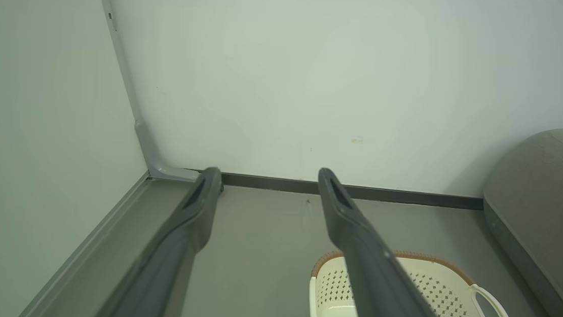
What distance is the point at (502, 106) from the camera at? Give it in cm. 61.2 cm
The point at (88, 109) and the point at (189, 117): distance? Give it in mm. 253 mm
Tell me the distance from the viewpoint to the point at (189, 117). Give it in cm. 71.9 cm
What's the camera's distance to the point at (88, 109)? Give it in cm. 53.2 cm
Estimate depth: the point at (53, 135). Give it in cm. 45.3 cm
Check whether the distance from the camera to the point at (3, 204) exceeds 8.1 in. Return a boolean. true
